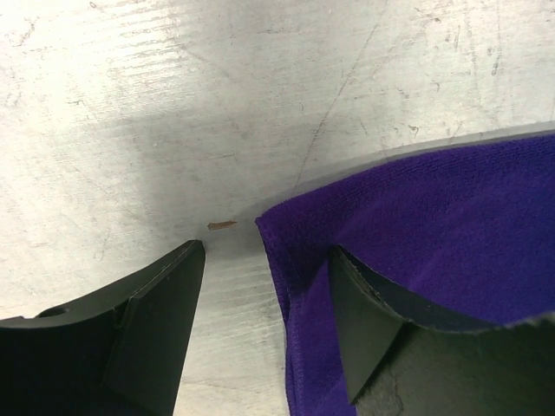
Give me the depth of the spot at (x=306, y=214). (Unit: centimeters) Reply in plain English.
Seen from the camera, the spot at (x=306, y=214) lies at a depth of 14.7 centimeters.
I want to know how far the spot at (x=545, y=295) is from the camera. (Unit: centimeters) Reply in plain English.
The scene depth at the spot at (x=545, y=295) is 19.8 centimeters.
Which is the closer of the two, the spot at (x=472, y=26) or the spot at (x=116, y=243)? Reply in plain English.
Checking the spot at (x=472, y=26) against the spot at (x=116, y=243), the one with less depth is the spot at (x=472, y=26).
Could you work out the distance between the spot at (x=301, y=191) and the spot at (x=93, y=403)? (Unit: centimeters) Reply in plain English.
The vector from the spot at (x=301, y=191) to the spot at (x=93, y=403) has a length of 10.4 centimeters.
Estimate the true distance between the spot at (x=306, y=214) and the spot at (x=472, y=26). (Unit: centimeters) Reply in plain English.
The straight-line distance between the spot at (x=306, y=214) and the spot at (x=472, y=26) is 9.5 centimeters.
